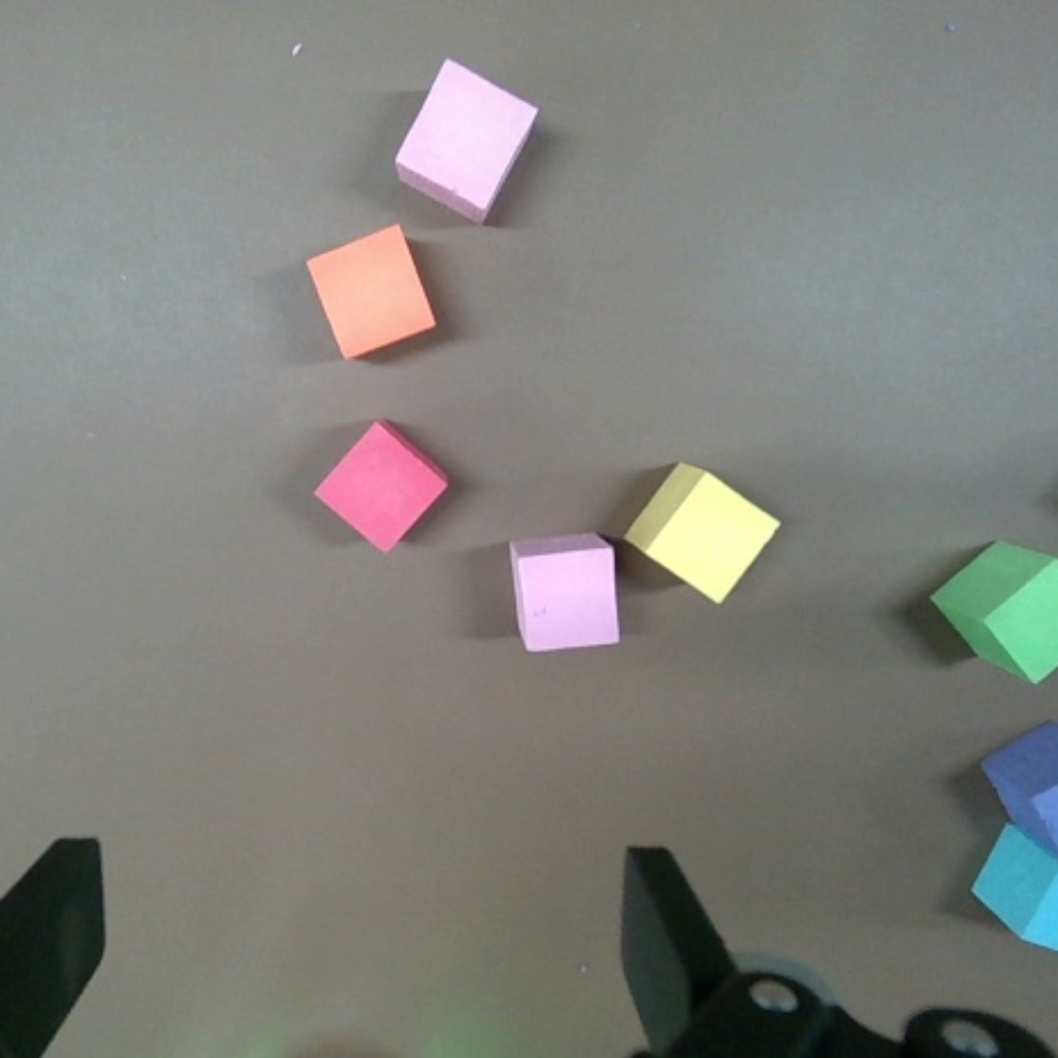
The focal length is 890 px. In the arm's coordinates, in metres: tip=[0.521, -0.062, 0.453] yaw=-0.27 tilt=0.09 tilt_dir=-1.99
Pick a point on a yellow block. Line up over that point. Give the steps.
Yellow block: pixel (700, 526)
Going straight down, the gripper lands at: (414, 531)
Gap right in the image ≈ 0.180 m
Gap up in the image ≈ 0.008 m
Image right, in the arm's axes = (cos(yaw), sin(yaw)) = (cos(-0.27), sin(-0.27)) = (0.964, -0.267)
Image up, in the arm's axes = (-sin(yaw), cos(yaw)) = (0.267, 0.964)
Move = gap right × image right + gap up × image up = 0.180 × (0.964, -0.267) + 0.008 × (0.267, 0.964) = (0.176, -0.040) m
Target = tip + move = (0.521, -0.062) + (0.176, -0.040) = (0.697, -0.102) m
Length of the move = √(0.176² + (-0.040)²) = 0.180 m
Lined up to begin with (within 0.02 m)? 0.180 ≥ 0.02, so no
